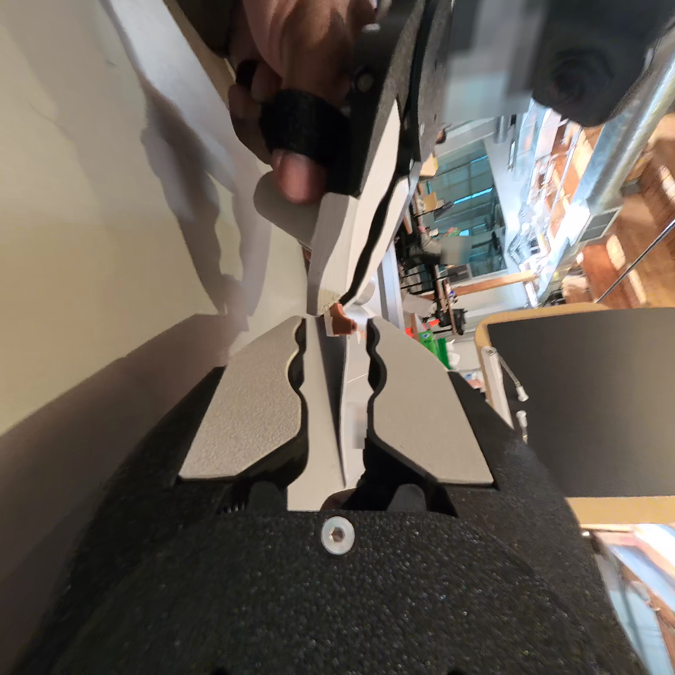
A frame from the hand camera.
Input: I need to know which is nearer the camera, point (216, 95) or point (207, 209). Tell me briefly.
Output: Point (207, 209).
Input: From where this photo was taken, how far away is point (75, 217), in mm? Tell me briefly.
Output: Looks like 107 mm.
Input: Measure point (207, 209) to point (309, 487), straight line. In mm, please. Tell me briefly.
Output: They're about 200 mm apart.
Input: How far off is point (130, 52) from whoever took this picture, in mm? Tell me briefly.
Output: Depth: 142 mm.
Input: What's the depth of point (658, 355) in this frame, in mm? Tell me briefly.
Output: Estimated at 469 mm.
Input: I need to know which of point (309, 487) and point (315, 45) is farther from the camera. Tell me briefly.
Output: Point (309, 487) is farther.
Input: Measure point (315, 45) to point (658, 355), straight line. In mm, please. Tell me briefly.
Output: About 663 mm.
